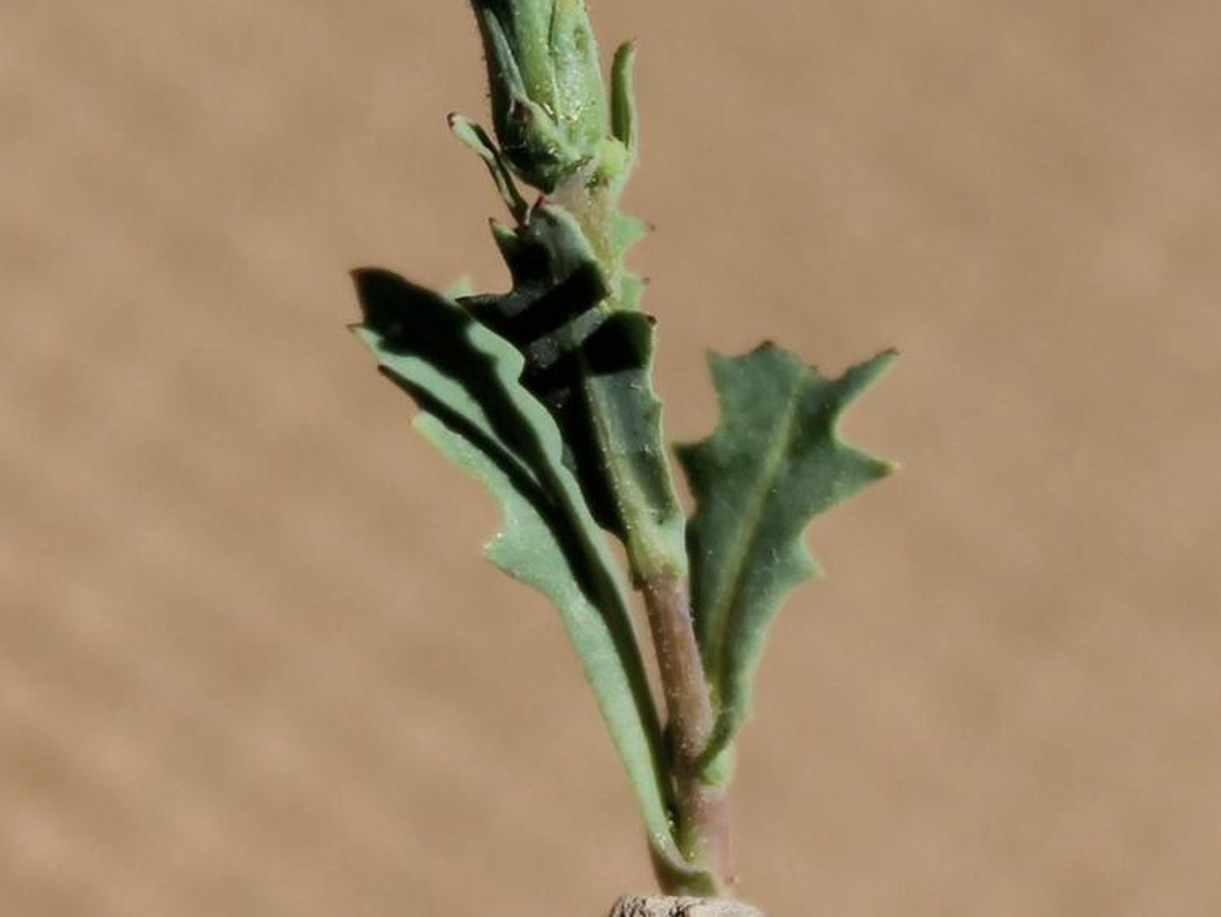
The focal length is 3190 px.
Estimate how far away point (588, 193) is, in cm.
12.5
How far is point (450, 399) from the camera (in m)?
0.134
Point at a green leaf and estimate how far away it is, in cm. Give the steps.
Location: (527, 512)
Edges: (382, 272), (700, 885)
Size in pixels = sqrt((700 - 382)^2 + (885 - 272)^2) = 691 px
True size ≈ 2.9 cm
Depth = focal length * true size / size in pixels = 3190 * 2.9 / 691 = 13.4 cm
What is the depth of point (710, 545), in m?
0.136
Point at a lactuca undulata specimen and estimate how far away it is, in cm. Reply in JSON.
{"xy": [604, 449], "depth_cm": 12.9}
